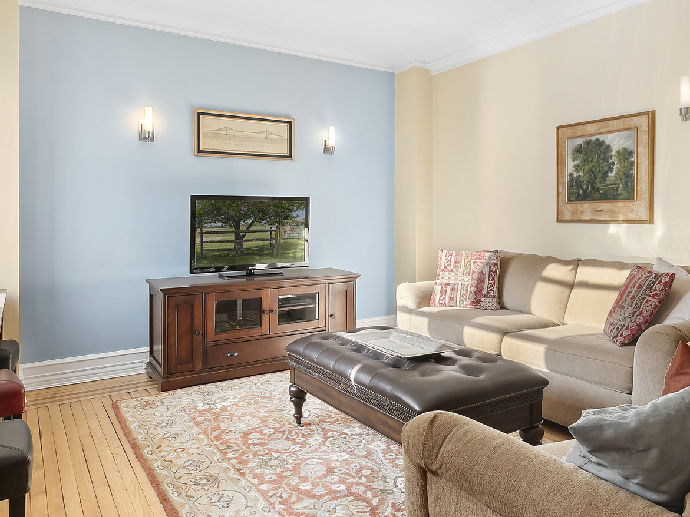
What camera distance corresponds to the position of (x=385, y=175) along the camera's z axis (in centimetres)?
546

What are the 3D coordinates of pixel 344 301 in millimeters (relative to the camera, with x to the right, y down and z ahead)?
(5, 328, 4591)

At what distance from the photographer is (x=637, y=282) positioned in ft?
10.5

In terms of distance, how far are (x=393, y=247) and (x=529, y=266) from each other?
163 centimetres

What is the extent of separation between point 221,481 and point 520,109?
11.2 feet

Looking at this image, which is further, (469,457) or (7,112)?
(7,112)

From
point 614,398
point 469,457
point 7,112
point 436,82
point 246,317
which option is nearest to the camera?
point 469,457

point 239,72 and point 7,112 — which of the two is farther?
point 239,72

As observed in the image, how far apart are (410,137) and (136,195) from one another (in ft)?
7.98

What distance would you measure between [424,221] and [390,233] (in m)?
0.35

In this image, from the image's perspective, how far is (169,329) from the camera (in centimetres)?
392

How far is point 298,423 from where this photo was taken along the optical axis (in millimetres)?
3209

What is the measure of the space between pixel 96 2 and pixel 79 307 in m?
2.10

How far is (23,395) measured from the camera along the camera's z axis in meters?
2.32

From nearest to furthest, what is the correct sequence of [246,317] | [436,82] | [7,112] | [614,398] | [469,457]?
[469,457]
[614,398]
[7,112]
[246,317]
[436,82]

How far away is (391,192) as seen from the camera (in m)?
5.52

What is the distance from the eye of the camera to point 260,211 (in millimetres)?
4491

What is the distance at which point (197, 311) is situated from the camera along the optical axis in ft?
13.2

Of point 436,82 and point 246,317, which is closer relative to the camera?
point 246,317

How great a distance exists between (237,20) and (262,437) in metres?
3.07

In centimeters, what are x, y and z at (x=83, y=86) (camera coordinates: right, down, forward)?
(-180, -119, 409)

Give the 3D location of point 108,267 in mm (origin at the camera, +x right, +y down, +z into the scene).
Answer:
(-1669, 56, 4269)

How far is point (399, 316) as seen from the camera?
4.53 m
